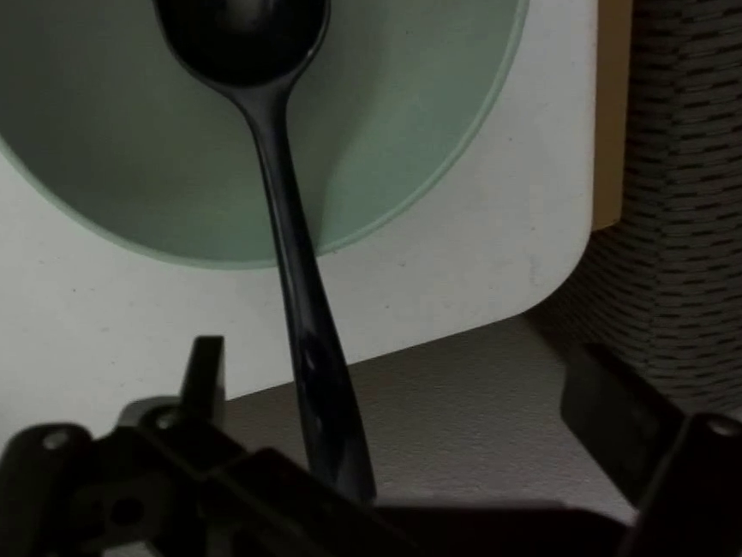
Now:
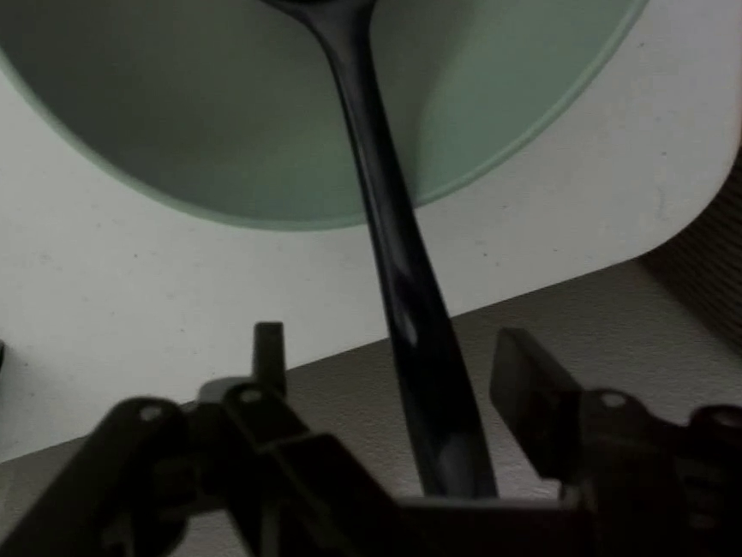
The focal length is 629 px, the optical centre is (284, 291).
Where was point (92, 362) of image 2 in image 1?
[23, 390]
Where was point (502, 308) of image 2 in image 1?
[415, 365]
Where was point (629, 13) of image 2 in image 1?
[474, 116]
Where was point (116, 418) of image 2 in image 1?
on the gripper
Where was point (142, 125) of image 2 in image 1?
[91, 173]
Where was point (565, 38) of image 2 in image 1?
[432, 131]
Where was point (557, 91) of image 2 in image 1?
[425, 170]
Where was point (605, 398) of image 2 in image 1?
on the gripper
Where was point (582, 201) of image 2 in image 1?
[466, 264]
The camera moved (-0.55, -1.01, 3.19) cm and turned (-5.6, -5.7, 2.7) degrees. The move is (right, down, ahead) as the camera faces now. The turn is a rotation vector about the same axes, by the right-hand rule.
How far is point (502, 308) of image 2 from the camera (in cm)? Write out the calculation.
Same point in image 1: (415, 365)
Lens distortion: small
Without the rotation = (415, 365) rotated by (5.6, 5.7, -2.7) degrees = (483, 296)
Disparity in x = 483 - 502 = -19 px
Pixels from centre = 483 - 284 = 199 px
Depth = (focal length * move right - pixels from centre * move ahead) / disparity = (629 * (-0.55) - 199 * 3.19) / (-19) = (-345.95 - 634.81) / (-19) = -980.76 / (-19) = 51.6 cm
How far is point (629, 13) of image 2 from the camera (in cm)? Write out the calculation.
Same point in image 1: (474, 116)
Lens distortion: small
Without the rotation = (474, 116) rotated by (5.6, 5.7, -2.7) degrees = (542, 29)
Disparity in x = 542 - 629 = -87 px
Pixels from centre = 542 - 284 = 258 px
Depth = (focal length * move right - pixels from centre * move ahead) / disparity = (629 * (-0.55) - 258 * 3.19) / (-87) = (-345.95 - 823.02) / (-87) = -1168.97 / (-87) = 13.4 cm
